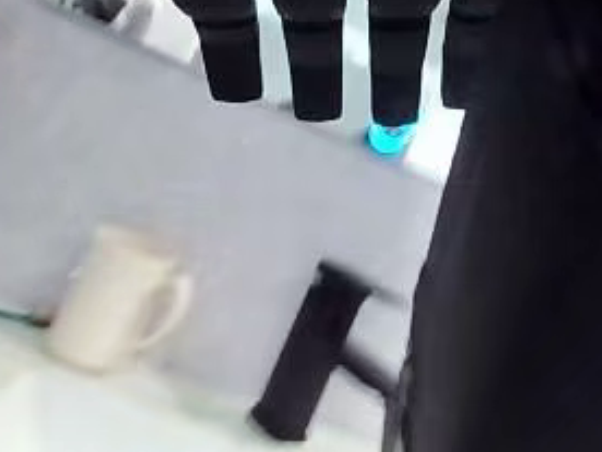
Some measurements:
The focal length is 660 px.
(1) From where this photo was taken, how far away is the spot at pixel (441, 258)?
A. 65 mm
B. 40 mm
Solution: A. 65 mm
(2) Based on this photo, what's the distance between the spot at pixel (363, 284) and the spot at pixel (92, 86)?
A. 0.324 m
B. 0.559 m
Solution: A. 0.324 m
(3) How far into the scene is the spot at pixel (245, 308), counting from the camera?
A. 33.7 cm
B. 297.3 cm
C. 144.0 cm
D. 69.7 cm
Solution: D. 69.7 cm
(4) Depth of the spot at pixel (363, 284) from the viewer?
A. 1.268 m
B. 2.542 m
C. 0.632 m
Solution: C. 0.632 m
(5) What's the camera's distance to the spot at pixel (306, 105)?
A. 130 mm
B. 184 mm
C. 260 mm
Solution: B. 184 mm
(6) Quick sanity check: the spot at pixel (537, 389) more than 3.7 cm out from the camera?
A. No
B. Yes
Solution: B. Yes
